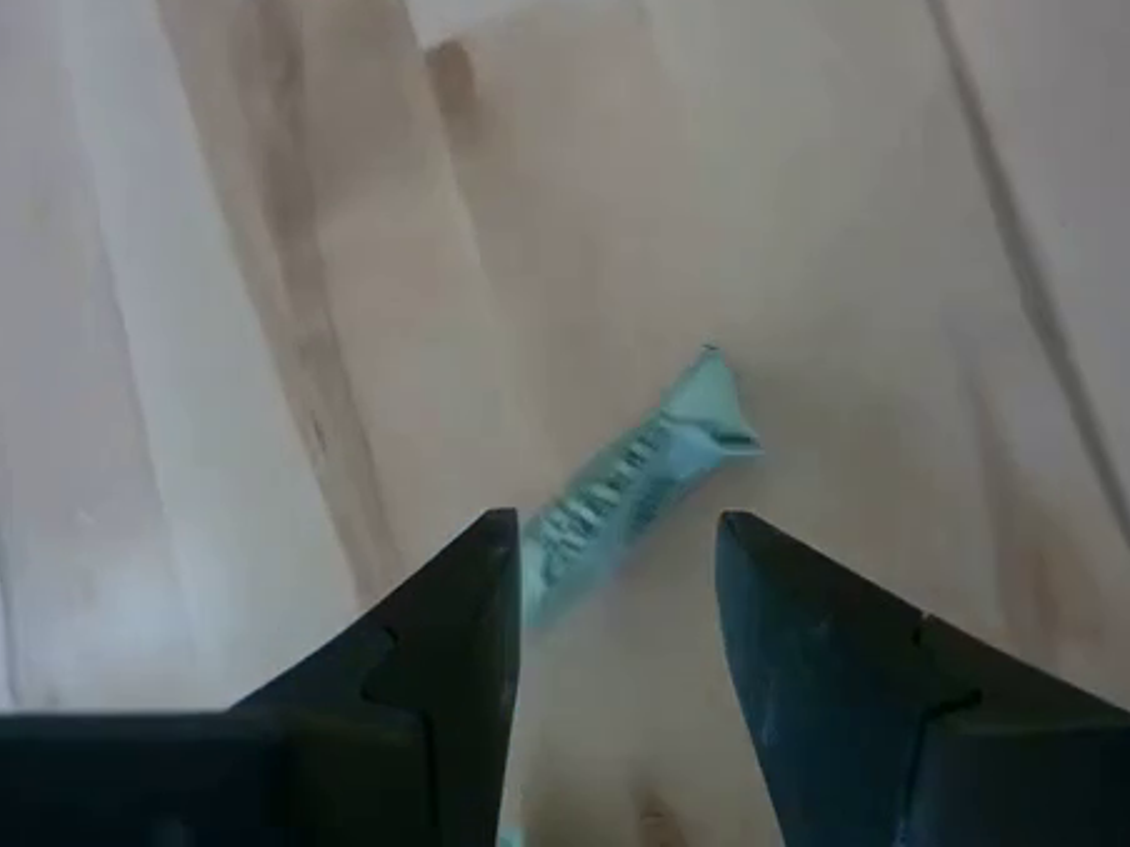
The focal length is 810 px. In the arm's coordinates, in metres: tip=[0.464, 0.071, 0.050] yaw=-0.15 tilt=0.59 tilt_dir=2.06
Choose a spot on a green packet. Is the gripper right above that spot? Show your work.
Green packet: pixel (621, 483)
Going straight down, the gripper lands at: (676, 536)
Offset right in the image ≈ -0.006 m
Offset up in the image ≈ 0.009 m
Image right, in the arm's axes = (cos(yaw), sin(yaw)) = (cos(-0.15), sin(-0.15)) = (0.989, -0.149)
Image up, in the arm's axes = (-sin(yaw), cos(yaw)) = (0.149, 0.989)
Move = offset right × image right + offset up × image up = -0.006 × (0.989, -0.149) + 0.009 × (0.149, 0.989) = (-0.005, 0.010) m
Target = tip + move = (0.464, 0.071) + (-0.005, 0.010) = (0.459, 0.081) m
Length of the move = √((-0.005)² + 0.010²) = 0.011 m
Lined up (within 0.02 m)? 0.011 < 0.02, so yes
